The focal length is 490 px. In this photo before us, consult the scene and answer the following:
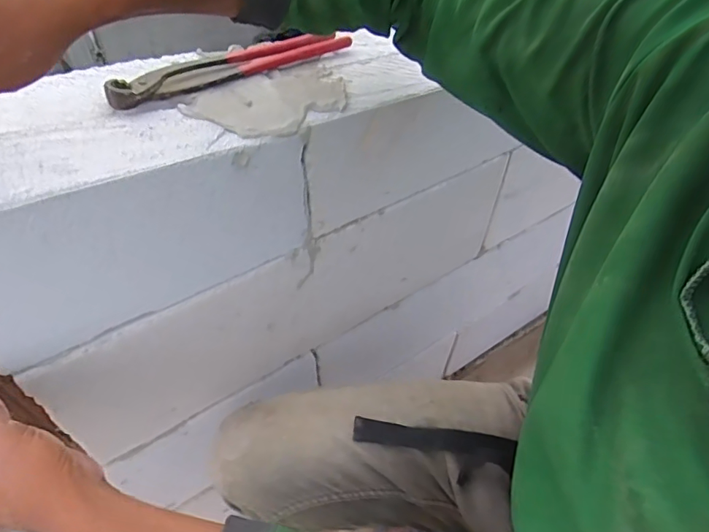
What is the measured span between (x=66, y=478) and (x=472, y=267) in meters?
0.61

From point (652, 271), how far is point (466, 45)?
19.7cm

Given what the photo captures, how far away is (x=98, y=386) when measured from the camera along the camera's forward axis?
471mm

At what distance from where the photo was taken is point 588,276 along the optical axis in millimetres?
292

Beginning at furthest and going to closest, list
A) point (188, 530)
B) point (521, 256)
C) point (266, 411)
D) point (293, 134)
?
point (521, 256)
point (266, 411)
point (293, 134)
point (188, 530)

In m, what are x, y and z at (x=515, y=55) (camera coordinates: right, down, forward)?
(0.105, -0.137, 0.318)

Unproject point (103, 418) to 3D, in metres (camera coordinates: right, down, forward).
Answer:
(-0.259, 0.157, 0.502)

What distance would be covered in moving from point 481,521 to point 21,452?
394 mm

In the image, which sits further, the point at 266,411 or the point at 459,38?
the point at 266,411

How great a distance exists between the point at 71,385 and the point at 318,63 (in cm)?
38.5

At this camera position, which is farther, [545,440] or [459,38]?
[459,38]

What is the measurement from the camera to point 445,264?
734 mm

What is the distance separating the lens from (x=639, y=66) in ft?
0.81

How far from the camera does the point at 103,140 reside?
0.37 meters

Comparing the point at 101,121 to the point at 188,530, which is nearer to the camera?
the point at 188,530

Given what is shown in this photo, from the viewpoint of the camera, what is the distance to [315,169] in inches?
18.01

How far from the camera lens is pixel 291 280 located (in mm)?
533

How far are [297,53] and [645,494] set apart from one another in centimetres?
44.5

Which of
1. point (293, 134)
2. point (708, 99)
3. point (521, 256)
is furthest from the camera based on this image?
point (521, 256)

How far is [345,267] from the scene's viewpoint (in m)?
0.57

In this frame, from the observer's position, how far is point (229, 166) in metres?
0.39

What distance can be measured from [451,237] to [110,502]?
51.7 cm

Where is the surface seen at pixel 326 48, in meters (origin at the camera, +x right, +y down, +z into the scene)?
(-0.029, -0.218, 0.489)
